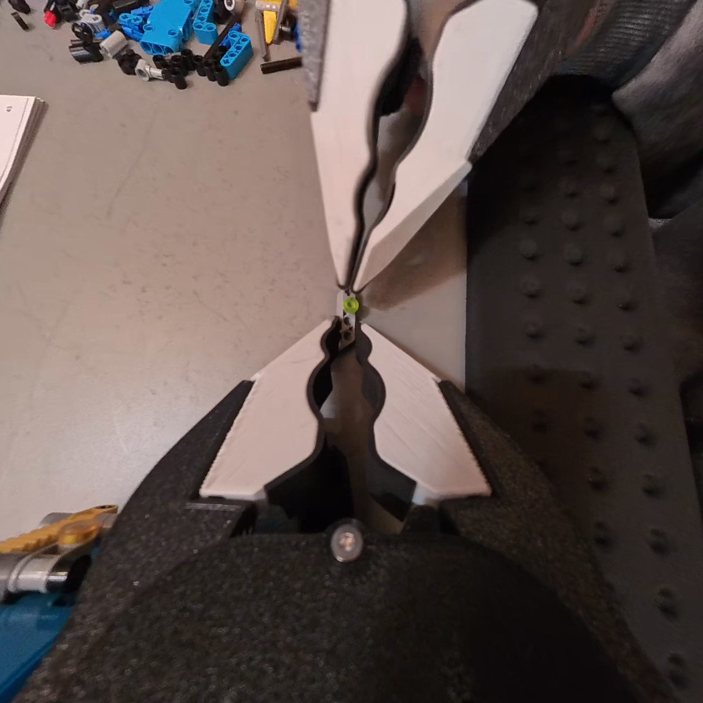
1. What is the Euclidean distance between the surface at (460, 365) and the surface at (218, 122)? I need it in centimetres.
approx. 21 centimetres
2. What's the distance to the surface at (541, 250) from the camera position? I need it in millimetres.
approx. 154 millimetres
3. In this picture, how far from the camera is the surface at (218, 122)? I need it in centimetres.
approx. 19 centimetres
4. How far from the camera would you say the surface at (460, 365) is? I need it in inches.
approx. 6 inches
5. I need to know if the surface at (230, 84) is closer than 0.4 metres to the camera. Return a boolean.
true
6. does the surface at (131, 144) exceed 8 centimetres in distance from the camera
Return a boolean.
true
